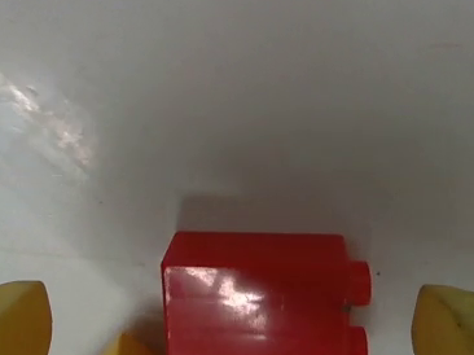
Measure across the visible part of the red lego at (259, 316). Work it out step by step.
True size ≈ 3.8 cm
Edges: (164, 314), (350, 318)
Size in pixels = √((350 − 164)² + (318 − 314)²) = 186 px
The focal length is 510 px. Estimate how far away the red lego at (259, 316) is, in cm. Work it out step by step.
Depth = focal length × true size / size in pixels = 510 × 3.8 / 186 = 10.4 cm
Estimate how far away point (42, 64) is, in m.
0.113
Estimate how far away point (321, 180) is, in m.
0.112
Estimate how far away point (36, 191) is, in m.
0.120
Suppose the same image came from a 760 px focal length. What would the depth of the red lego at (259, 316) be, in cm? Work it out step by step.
Depth = focal length × true size / size in pixels = 760 × 3.8 / 186 = 15.5 cm
